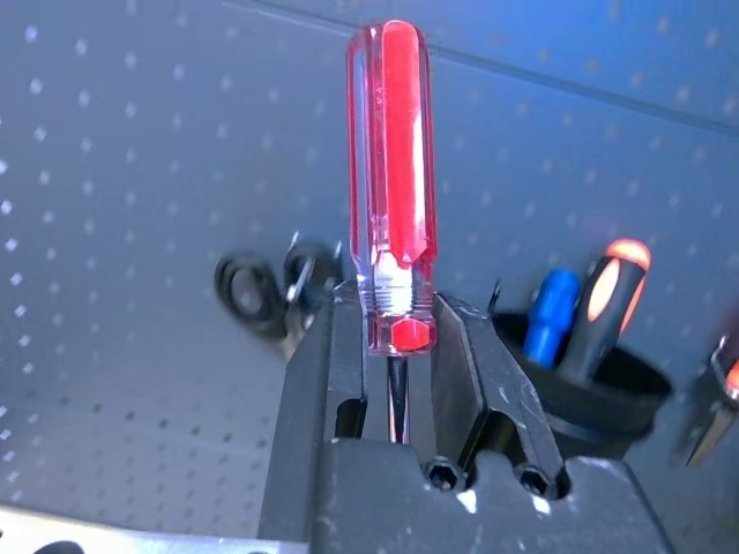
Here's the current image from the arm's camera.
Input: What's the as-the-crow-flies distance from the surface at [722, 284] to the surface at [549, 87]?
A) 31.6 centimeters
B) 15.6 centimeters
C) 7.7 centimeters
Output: B)
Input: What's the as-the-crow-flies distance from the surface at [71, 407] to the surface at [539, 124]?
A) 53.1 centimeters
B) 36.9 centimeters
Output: B)
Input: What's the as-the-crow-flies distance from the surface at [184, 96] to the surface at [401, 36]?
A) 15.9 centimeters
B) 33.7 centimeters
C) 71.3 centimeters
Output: A)
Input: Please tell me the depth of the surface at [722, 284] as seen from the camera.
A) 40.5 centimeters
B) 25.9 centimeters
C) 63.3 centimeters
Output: B)
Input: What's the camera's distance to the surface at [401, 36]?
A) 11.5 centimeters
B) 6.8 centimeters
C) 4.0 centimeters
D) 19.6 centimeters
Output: A)
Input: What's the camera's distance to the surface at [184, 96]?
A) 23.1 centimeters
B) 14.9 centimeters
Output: A)
